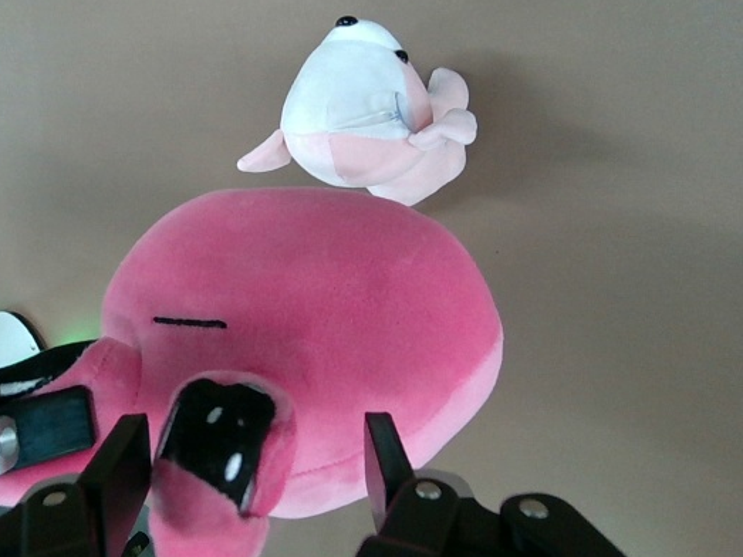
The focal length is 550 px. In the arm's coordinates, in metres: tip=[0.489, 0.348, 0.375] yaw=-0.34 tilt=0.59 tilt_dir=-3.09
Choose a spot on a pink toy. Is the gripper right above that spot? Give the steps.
Pink toy: pixel (362, 125)
Spot straight below the gripper: (255, 435)
Offset right in the image: about -0.063 m (measured in the arm's xy plane; from this camera angle, the point appears right of the landing spot)
Offset up in the image: about 0.061 m
Image right, in the arm's axes = (cos(yaw), sin(yaw)) = (cos(-0.34), sin(-0.34)) = (0.943, -0.333)
Image up, in the arm's axes = (-sin(yaw), cos(yaw)) = (0.333, 0.943)
Move = offset right * image right + offset up * image up = -0.063 * (0.943, -0.333) + 0.061 * (0.333, 0.943) = (-0.039, 0.079) m
Goal = tip + move = (0.489, 0.348) + (-0.039, 0.079) = (0.450, 0.427) m
Length of the move = sqrt((-0.039)^2 + 0.079^2) = 0.088 m
Lined up (within 0.02 m)? 0.088 >= 0.02, so no
